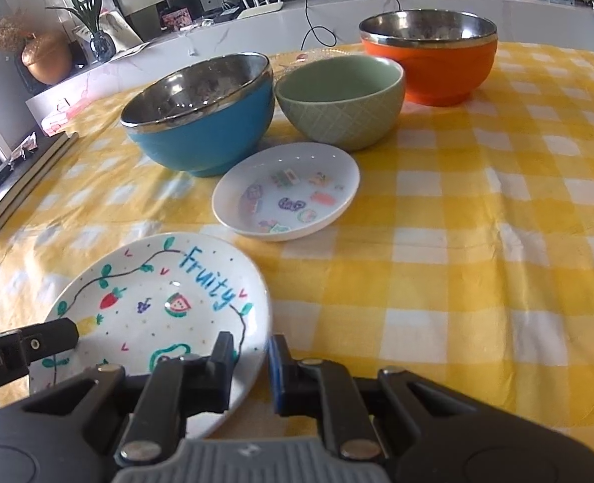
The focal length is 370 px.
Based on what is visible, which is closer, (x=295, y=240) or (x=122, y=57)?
(x=295, y=240)

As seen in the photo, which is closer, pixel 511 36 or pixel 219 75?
pixel 219 75

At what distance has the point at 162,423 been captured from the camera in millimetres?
60

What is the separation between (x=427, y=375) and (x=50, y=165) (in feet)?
1.536

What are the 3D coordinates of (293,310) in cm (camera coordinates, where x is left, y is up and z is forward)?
(0.1, -3.2, 17.5)

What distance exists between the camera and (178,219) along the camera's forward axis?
0.246 metres

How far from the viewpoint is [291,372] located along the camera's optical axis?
9.3 cm

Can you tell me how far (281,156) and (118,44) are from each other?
1913mm

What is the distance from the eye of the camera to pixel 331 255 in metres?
0.195

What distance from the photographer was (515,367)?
129 mm

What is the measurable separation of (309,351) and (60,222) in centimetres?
26.1

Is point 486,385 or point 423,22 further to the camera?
point 423,22

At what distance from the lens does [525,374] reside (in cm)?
12.5

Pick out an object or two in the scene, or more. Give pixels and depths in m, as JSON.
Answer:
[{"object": "small sticker plate", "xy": [288, 192], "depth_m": 0.236}]

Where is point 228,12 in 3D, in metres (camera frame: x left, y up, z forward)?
(0.284, 1.064, 1.475)

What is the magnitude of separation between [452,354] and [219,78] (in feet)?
0.904

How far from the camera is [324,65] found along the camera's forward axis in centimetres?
27.7

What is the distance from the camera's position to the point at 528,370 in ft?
0.415
